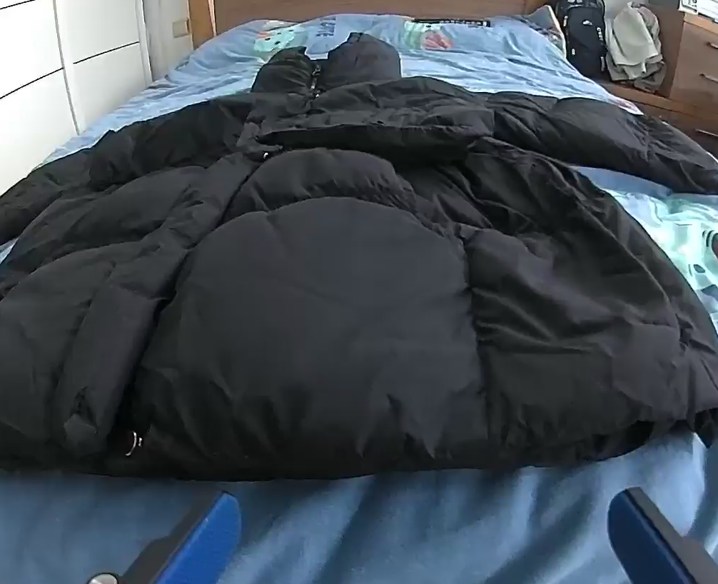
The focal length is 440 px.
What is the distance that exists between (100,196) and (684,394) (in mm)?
490

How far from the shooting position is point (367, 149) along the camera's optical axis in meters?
0.371

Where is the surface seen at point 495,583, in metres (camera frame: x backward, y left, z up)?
(-0.151, -0.055, -0.123)

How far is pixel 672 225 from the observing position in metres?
0.361

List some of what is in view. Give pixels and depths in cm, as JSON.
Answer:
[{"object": "wooden dresser", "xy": [710, 61], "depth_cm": 131.7}]

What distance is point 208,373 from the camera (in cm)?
18.3

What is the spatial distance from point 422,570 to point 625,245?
8.83 inches

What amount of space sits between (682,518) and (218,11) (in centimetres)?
227.4

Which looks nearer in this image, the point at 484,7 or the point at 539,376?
the point at 539,376

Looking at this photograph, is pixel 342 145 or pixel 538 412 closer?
pixel 538 412

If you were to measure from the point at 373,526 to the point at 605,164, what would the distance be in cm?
45.0

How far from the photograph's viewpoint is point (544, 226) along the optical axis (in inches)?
11.16

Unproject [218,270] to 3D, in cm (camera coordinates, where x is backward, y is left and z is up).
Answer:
(-22.1, 7.3, 1.3)

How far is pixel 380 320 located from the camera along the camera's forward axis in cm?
19.7

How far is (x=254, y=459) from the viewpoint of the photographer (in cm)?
17.7

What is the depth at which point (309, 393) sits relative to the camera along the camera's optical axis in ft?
0.571

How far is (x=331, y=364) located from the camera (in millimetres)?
180

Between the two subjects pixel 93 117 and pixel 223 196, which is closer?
pixel 223 196
